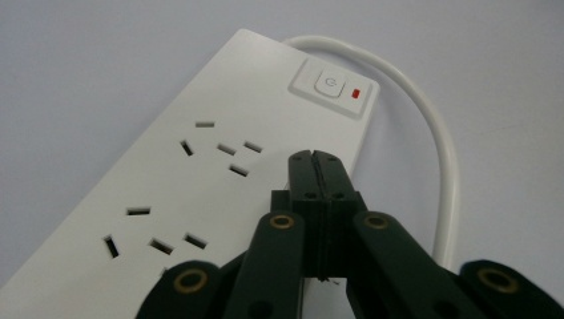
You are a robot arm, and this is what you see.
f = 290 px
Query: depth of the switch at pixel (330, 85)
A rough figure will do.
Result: Approx. 14 centimetres
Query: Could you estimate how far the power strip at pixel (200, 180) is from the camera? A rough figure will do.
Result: Approx. 11 centimetres
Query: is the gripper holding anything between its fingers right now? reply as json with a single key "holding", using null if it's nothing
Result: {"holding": null}
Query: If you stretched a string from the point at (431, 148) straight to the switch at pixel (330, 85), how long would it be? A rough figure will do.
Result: Approx. 7 centimetres
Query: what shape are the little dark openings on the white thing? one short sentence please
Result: they're narrow rectangular slots.
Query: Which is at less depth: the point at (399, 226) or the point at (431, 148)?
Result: The point at (399, 226)
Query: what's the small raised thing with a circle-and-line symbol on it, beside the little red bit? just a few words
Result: a power button
